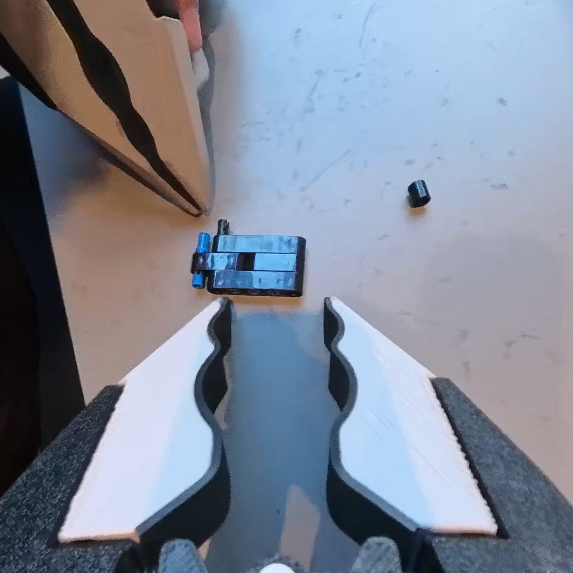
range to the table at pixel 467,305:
15 centimeters
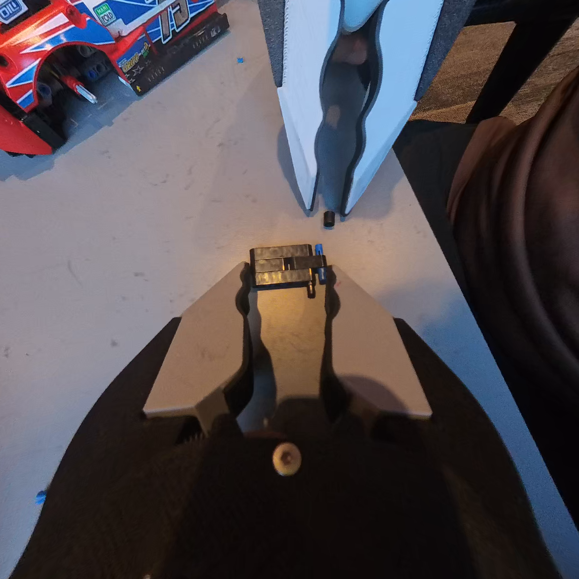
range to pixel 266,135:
18 centimeters
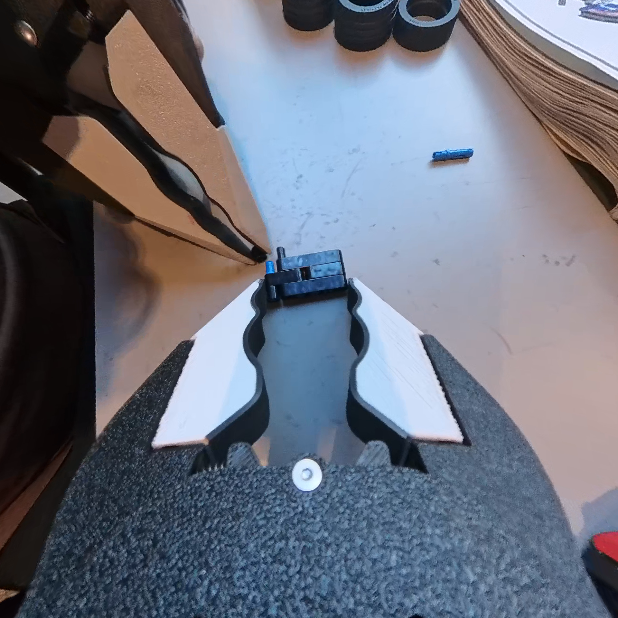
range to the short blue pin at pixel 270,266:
15 centimeters
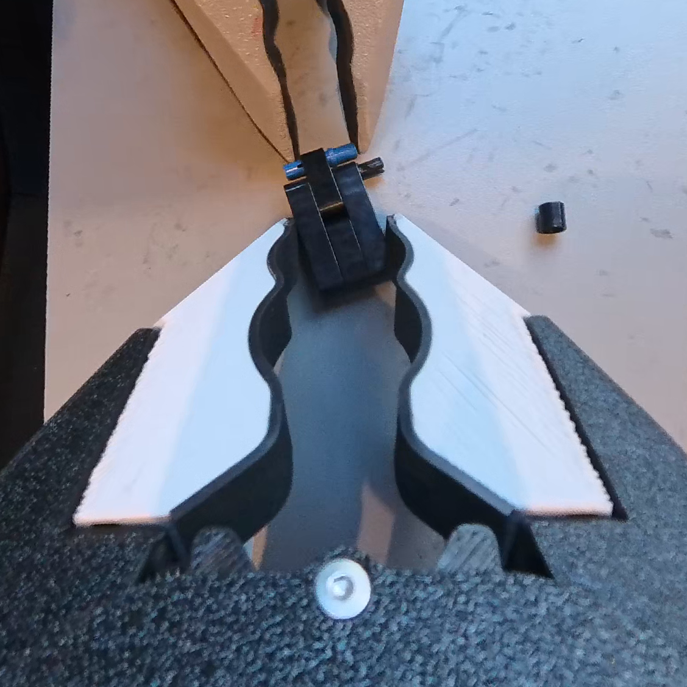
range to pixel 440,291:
10 centimeters
